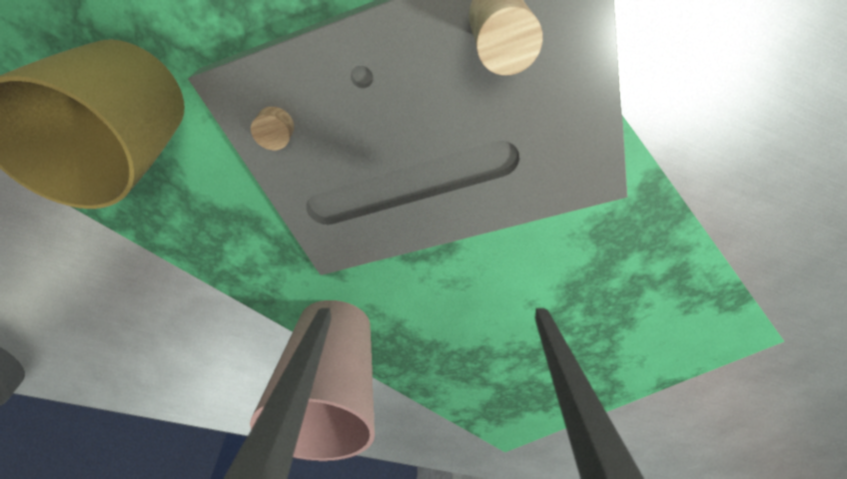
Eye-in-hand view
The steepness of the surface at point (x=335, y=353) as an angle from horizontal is 82°.
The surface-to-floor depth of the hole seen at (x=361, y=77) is 0.2 inches.
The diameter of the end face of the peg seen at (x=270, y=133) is 0.7 inches.
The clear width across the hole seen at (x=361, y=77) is 0.4 inches.
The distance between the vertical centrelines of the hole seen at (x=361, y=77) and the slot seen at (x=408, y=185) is 2.5 inches.
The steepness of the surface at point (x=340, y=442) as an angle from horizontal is 82°.
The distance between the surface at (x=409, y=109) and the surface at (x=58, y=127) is 6.7 inches.
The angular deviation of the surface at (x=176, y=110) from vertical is 6°.
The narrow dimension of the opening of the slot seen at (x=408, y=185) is 0.9 inches.
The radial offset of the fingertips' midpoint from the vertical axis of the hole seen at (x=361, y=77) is 2.6 inches.
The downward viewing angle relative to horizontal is 51°.
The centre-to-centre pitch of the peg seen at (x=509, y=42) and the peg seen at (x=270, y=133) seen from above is 4.6 inches.
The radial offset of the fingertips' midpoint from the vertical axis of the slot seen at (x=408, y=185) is 0.5 inches.
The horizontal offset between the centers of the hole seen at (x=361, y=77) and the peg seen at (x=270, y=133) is 2.0 inches.
